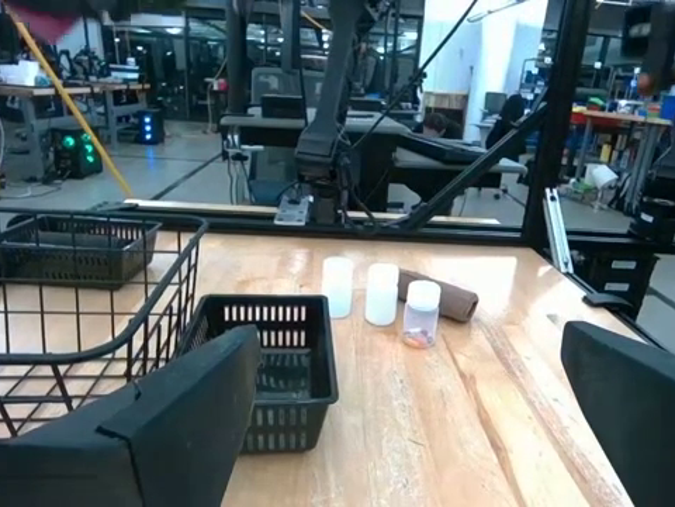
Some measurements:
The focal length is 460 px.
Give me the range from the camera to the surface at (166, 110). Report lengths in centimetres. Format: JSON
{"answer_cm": 474.7}
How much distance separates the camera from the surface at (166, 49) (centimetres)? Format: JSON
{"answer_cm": 459.5}
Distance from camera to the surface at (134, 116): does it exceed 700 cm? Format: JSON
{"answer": false}
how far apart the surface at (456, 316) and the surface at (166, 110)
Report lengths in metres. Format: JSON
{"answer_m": 4.872}
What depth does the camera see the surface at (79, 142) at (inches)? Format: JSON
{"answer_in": 151.2}
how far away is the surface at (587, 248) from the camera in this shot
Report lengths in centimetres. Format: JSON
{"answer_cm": 76.9}
